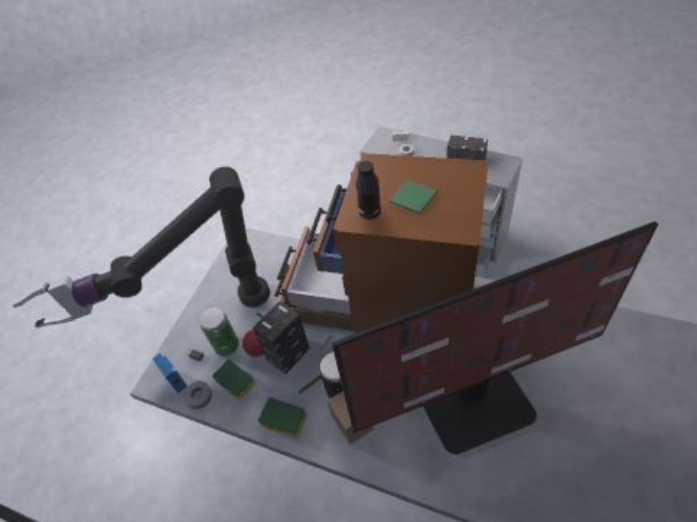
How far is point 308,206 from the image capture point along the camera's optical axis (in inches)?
100.37

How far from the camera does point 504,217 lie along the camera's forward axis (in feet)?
6.749

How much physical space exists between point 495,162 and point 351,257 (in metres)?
1.098

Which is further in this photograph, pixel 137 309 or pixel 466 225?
pixel 137 309

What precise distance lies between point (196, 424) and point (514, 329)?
132.3 centimetres

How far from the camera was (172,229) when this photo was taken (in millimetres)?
1177

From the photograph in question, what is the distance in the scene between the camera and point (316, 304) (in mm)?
1320

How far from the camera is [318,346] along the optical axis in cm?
137.0

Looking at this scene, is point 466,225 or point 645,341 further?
point 645,341

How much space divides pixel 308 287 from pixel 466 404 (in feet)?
1.556

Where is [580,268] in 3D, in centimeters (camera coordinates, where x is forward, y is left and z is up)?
(93.0, -39.1, -1.3)

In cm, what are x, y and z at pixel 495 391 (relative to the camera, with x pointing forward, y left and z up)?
(124.3, -33.3, -29.7)

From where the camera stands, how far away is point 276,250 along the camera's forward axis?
1.593 m

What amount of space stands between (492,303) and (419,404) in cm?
31.6

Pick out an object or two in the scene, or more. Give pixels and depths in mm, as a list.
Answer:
- box (282, 338): 1229 mm
- sponge (234, 379): 1298 mm
- jar (218, 332): 1286 mm

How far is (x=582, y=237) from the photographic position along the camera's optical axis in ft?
7.454

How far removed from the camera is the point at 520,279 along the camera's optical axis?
88.1 cm
